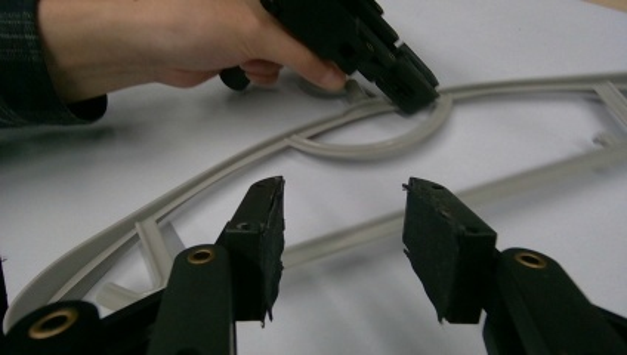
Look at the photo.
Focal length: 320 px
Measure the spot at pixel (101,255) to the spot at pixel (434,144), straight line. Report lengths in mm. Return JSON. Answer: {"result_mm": 221}
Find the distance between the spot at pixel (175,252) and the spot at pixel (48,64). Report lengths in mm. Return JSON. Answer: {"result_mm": 135}
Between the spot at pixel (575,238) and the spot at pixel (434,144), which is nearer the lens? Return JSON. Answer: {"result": "spot at pixel (575,238)"}
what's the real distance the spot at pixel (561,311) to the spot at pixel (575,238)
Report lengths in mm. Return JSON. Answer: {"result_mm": 153}
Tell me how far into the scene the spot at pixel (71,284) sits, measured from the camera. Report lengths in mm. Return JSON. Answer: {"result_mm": 182}
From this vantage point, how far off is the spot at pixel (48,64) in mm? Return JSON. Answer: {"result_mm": 190}
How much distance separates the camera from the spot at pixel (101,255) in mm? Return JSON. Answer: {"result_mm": 191}
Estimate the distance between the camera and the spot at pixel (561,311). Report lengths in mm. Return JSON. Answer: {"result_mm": 54}
